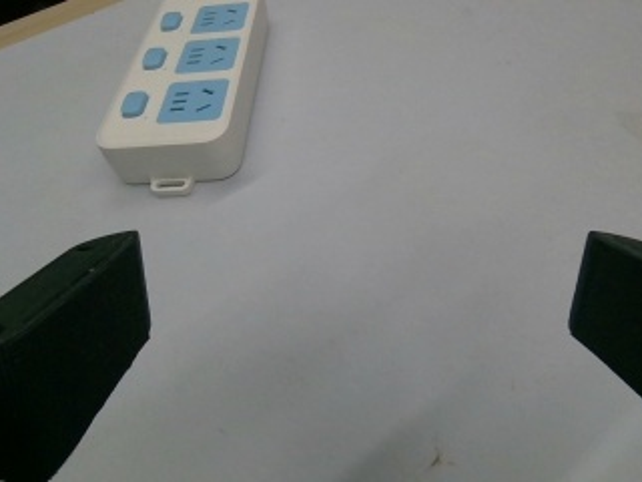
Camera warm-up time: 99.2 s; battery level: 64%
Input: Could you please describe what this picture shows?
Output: A power strip with three sockets and three switches lies on a pale surface, with dark gripper fingers at the left and right edges.
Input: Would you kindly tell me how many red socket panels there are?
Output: There are three, but they're blue, not red.
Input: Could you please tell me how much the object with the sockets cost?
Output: I'm sorry, but its price can't be told from the photo.
Input: distance from camera to pixel [181, 254]? Reply in plain English.
Output: The camera is 21.0 cm from pixel [181, 254].
Input: Could you check if the power strip located at [181, 85] is closer to the camera than 13 cm? Reply YES or NO.
Output: NO.
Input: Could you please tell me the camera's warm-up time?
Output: The camera's warm-up time is 99.2 s.
Input: Pick the nearer of pixel [181, 229] and pixel [470, 350]. Reply in plain English.
Output: Pretty sure it's pixel [470, 350].
